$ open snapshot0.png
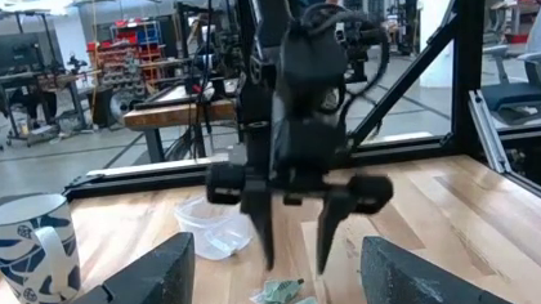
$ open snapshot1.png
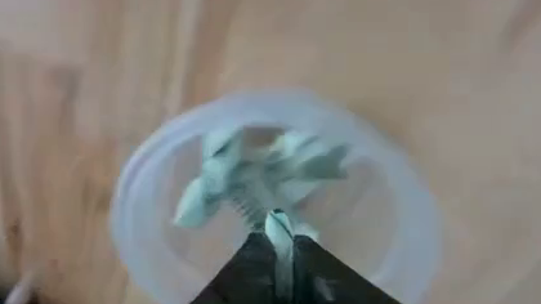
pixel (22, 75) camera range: 0.167 meters
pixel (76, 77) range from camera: 0.166 meters
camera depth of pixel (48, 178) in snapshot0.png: 3.504 meters
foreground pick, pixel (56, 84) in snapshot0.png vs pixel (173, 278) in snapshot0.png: pixel (173, 278) in snapshot0.png
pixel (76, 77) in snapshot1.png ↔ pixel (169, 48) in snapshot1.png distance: 0.042 meters
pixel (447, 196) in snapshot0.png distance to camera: 0.592 meters
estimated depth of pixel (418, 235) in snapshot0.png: 0.494 meters
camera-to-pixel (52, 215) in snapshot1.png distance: 0.204 meters
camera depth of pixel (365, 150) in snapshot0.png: 0.785 meters
